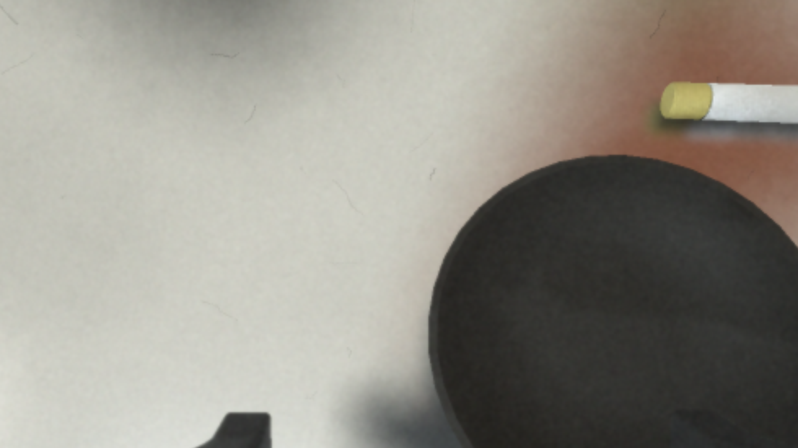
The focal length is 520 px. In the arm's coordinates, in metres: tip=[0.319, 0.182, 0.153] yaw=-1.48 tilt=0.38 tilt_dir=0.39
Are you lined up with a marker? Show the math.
Marker: pixel (777, 103)
Spot straight below the gripper: (454, 418)
Offset right in the image ≈ 0.129 m
Offset up in the image ≈ 0.116 m
Image right, in the arm's axes = (cos(yaw), sin(yaw)) = (cos(-1.48), sin(-1.48)) = (0.091, -0.996)
Image up, in the arm's axes = (-sin(yaw), cos(yaw)) = (0.996, 0.091)
Move = offset right × image right + offset up × image up = 0.129 × (0.091, -0.996) + 0.116 × (0.996, 0.091) = (0.127, -0.118) m
Goal = tip + move = (0.319, 0.182) + (0.127, -0.118) = (0.446, 0.064) m
Distance to move = √(0.127² + (-0.118)²) = 0.173 m
Lined up (within 0.02 m)? 0.173 ≥ 0.02, so no
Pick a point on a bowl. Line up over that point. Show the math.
Bowl: pixel (629, 315)
Spot straight below the gripper: (454, 418)
Offset right in the image ≈ 0.068 m
Offset up in the image ≈ 0.035 m
Image right, in the arm's axes = (cos(yaw), sin(yaw)) = (cos(-1.48), sin(-1.48)) = (0.091, -0.996)
Image up, in the arm's axes = (-sin(yaw), cos(yaw)) = (0.996, 0.091)
Move = offset right × image right + offset up × image up = 0.068 × (0.091, -0.996) + 0.035 × (0.996, 0.091) = (0.041, -0.065) m
Goal = tip + move = (0.319, 0.182) + (0.041, -0.065) = (0.360, 0.117) m
Distance to move = √(0.041² + (-0.065)²) = 0.077 m
Lined up before the move (within 0.02 m)? 0.077 ≥ 0.02, so no
